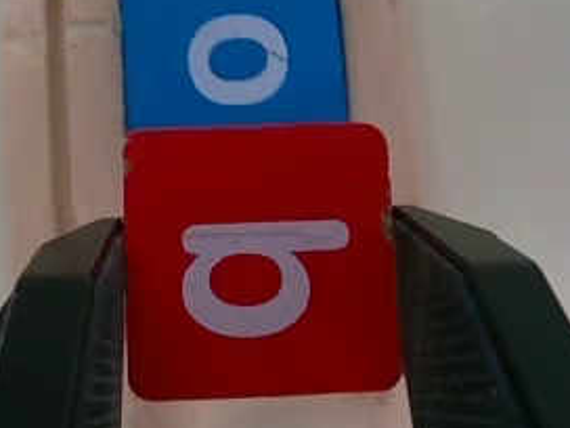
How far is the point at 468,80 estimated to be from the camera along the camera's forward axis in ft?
0.40

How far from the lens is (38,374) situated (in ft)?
0.22

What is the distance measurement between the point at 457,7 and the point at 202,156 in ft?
0.16

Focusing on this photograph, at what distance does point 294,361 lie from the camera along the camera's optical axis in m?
0.10

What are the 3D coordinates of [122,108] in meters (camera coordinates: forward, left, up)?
(0.122, 0.024, 0.016)

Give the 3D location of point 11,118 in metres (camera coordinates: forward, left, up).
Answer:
(0.123, 0.042, 0.015)

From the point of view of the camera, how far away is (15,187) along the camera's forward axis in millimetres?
122

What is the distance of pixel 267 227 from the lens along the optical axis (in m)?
0.10

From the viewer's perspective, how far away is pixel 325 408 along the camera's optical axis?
0.12 meters

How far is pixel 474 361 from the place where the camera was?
0.240 feet

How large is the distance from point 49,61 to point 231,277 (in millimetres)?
51

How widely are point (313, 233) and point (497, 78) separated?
0.04 meters

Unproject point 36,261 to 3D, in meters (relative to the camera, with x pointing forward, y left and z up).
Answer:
(0.082, 0.025, -0.005)

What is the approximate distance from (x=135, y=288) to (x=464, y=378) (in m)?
0.04

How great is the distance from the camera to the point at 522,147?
122 millimetres

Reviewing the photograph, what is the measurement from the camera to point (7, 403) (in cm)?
6.5
